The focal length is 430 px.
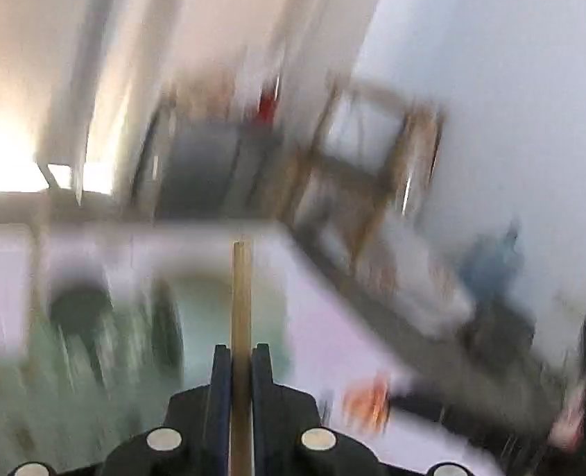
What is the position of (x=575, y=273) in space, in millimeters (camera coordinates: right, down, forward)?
(1310, 148, 1643)

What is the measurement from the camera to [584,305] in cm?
162.3

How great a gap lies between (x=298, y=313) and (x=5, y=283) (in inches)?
14.14

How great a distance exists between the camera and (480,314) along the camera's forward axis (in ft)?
5.297

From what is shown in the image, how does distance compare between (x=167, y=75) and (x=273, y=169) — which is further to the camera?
(x=273, y=169)

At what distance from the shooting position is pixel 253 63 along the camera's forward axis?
180.9 cm

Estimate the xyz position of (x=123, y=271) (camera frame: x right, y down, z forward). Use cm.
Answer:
(-20.1, 3.9, 47.9)

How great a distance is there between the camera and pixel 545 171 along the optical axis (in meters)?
1.716

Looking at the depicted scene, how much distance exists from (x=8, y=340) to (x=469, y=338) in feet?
5.389

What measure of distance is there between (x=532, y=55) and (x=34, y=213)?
223.2 centimetres

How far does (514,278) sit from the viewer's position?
1.816m

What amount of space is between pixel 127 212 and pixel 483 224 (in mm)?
1613

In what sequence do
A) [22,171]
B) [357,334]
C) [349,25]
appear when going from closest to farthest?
[357,334] < [22,171] < [349,25]

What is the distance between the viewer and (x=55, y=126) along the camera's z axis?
1.401 meters

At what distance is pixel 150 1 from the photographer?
4.306 ft

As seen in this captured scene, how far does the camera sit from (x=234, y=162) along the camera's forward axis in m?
1.680

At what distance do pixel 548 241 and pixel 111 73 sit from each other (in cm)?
197.3

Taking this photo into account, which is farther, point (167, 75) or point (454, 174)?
point (454, 174)

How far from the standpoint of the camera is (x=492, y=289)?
179.3 centimetres

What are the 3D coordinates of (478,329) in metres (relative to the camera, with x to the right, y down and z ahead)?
(0.758, 0.361, 1.588)

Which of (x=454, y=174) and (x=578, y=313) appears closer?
(x=578, y=313)

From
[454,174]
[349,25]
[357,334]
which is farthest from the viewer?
[454,174]

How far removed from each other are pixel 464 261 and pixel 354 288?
0.667 m
